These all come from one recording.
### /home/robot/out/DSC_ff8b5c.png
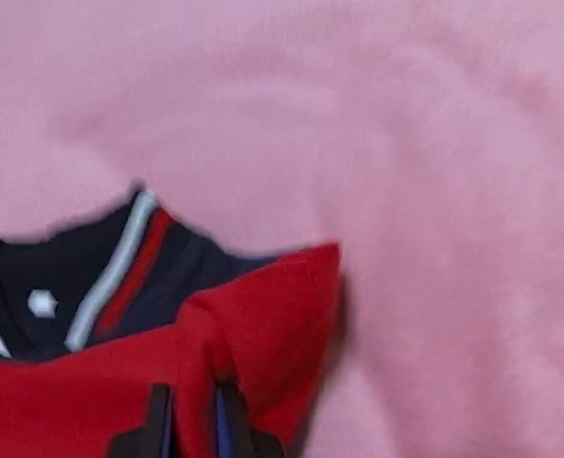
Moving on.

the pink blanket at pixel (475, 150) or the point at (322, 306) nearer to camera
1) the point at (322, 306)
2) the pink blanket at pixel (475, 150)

1

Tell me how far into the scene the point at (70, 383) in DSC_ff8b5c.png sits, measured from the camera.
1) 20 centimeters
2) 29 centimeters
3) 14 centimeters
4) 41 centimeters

3

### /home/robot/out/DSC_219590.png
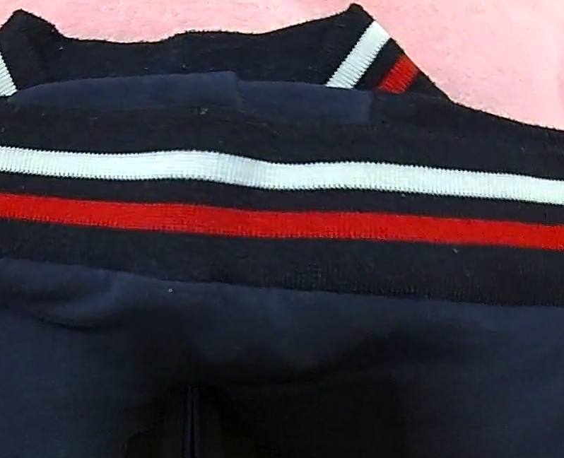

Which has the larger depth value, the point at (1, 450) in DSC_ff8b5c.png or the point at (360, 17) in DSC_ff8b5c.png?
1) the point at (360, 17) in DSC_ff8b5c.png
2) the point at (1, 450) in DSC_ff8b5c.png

1

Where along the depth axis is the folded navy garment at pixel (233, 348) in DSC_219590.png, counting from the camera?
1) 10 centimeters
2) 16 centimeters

1

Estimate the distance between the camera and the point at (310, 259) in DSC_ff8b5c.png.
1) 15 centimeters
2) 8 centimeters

1

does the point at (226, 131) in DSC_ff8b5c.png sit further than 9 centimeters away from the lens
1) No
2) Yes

2

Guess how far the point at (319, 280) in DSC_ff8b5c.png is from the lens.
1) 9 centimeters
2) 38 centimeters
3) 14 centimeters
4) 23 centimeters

3

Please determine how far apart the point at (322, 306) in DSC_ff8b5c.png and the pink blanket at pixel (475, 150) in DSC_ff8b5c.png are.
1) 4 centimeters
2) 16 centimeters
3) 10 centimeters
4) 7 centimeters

3

